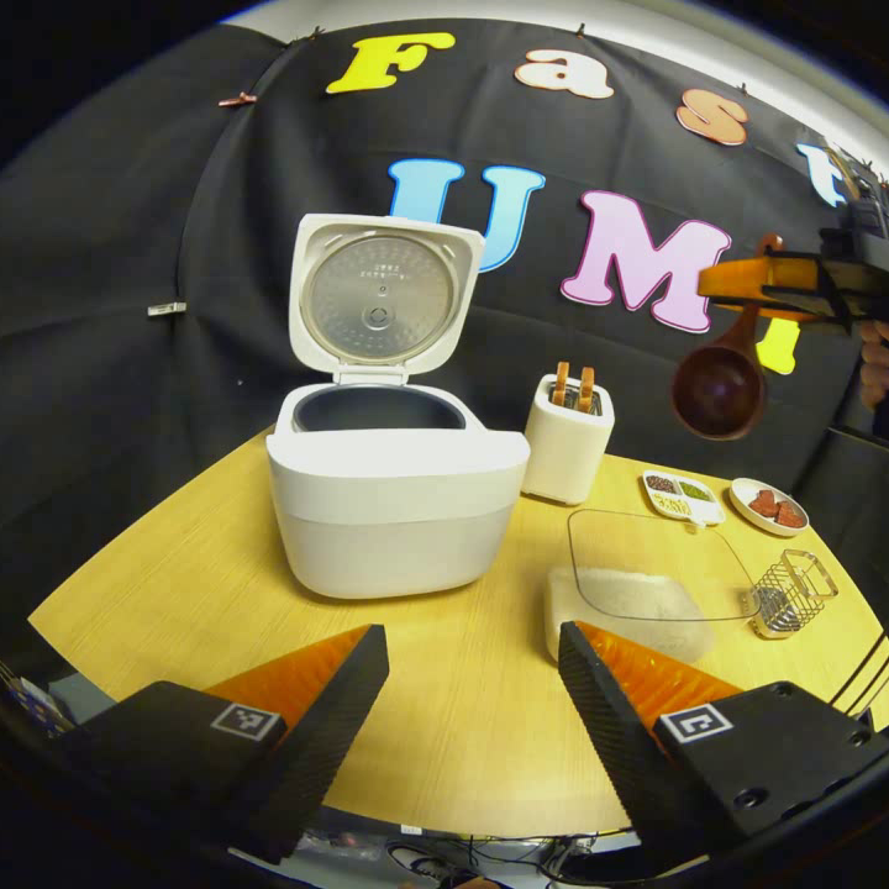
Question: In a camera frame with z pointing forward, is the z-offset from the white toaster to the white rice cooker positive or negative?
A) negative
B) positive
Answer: A) negative

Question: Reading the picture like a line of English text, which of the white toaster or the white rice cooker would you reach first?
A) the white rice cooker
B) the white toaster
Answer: A) the white rice cooker

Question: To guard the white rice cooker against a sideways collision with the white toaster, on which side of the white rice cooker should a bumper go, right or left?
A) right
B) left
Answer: A) right

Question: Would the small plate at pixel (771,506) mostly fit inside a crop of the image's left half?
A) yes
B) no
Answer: B) no

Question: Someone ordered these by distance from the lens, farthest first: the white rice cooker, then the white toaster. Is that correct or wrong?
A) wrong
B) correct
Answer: A) wrong

